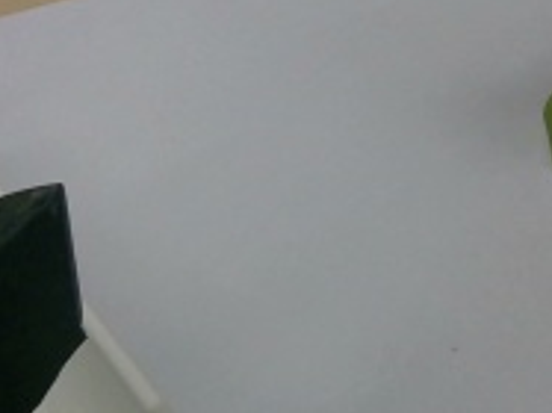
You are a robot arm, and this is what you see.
Q: Is the spot at x=95, y=340 less than 200 millimeters from the camera?
(A) No
(B) Yes
A: B
Q: So how far away from us is the spot at x=36, y=22 in this picture?
(A) 426 millimeters
(B) 769 millimeters
A: A
Q: Find the distance between the spot at x=199, y=225 and the camera.
(A) 287 millimeters
(B) 124 millimeters
(C) 435 millimeters
(D) 189 millimeters
A: A
Q: Find the distance between the spot at x=293, y=72 and the camera.
(A) 115 millimeters
(B) 391 millimeters
(C) 63 millimeters
(D) 212 millimeters
A: B
